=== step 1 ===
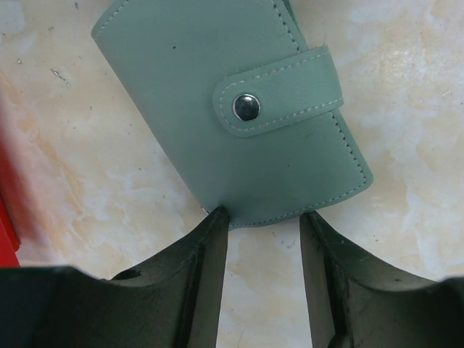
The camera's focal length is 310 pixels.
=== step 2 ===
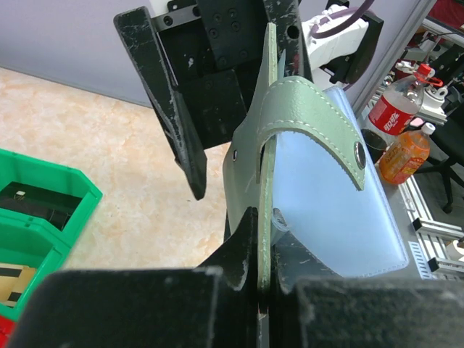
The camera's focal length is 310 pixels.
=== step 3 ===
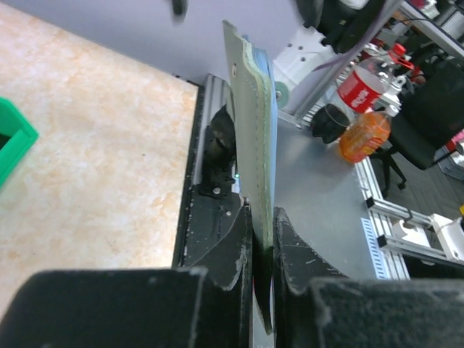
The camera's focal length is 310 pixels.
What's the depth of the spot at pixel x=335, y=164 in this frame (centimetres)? It's roughly 92 cm from the lens.
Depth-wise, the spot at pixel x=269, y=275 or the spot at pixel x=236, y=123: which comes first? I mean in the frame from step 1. The closer one is the spot at pixel x=236, y=123.
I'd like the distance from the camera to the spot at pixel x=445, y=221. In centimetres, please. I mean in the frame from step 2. I'd estimate 220 cm.
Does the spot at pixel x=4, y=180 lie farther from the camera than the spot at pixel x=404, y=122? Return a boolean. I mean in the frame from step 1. true
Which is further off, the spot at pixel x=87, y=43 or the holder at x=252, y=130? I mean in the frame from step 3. The spot at pixel x=87, y=43 is further away.
